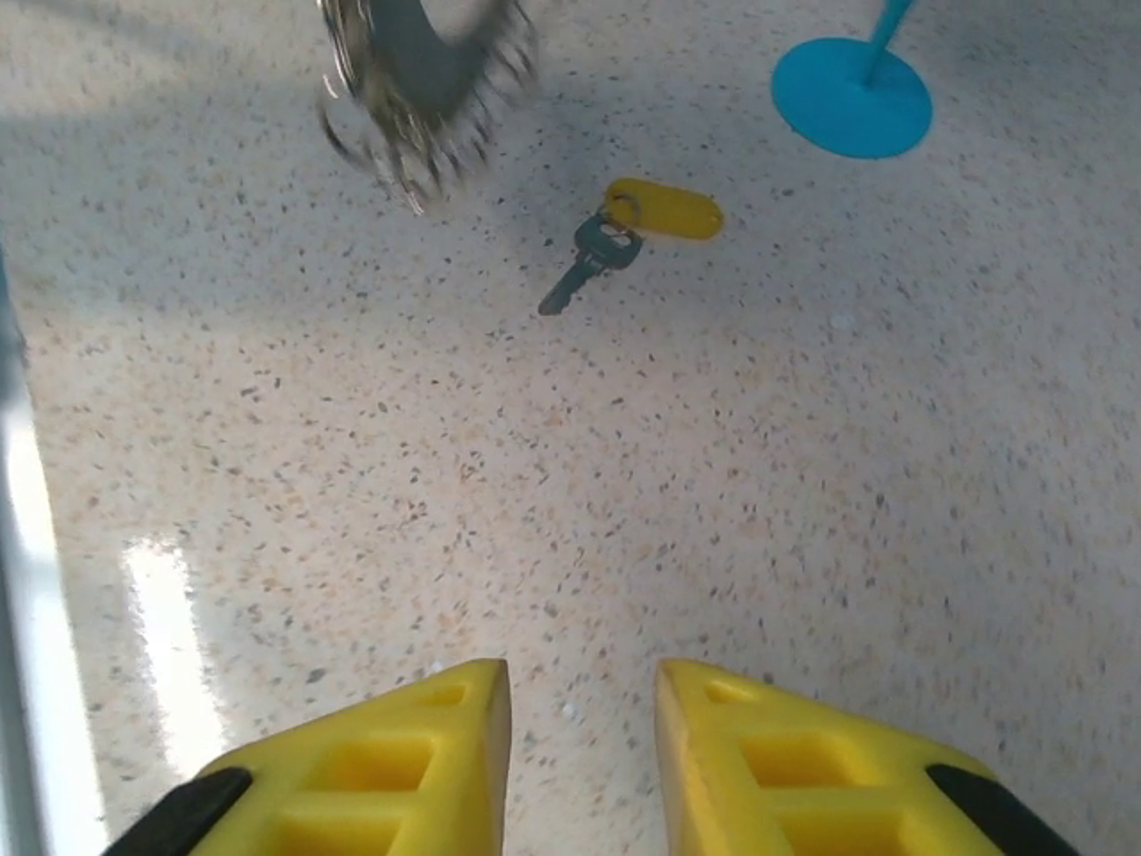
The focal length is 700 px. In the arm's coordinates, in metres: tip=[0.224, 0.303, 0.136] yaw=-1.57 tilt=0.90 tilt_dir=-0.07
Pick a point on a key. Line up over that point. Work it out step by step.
Key: pixel (626, 238)
Going straight down, the gripper lands at: (548, 731)
Error right in the image: about 0.030 m
Error up in the image: about 0.180 m
Image right, in the arm's axes = (cos(yaw), sin(yaw)) = (cos(-1.57), sin(-1.57)) = (0.001, -1.000)
Image up, in the arm's axes = (-sin(yaw), cos(yaw)) = (1.000, 0.001)
Move = error right * image right + error up * image up = 0.030 * (0.001, -1.000) + 0.180 * (1.000, 0.001) = (0.180, -0.030) m
New position = tip + move = (0.224, 0.303) + (0.180, -0.030) = (0.404, 0.273) m
Length of the move = sqrt(0.180^2 + (-0.030)^2) = 0.182 m
Lined up before the move (within 0.02 m)? 0.182 >= 0.02, so no
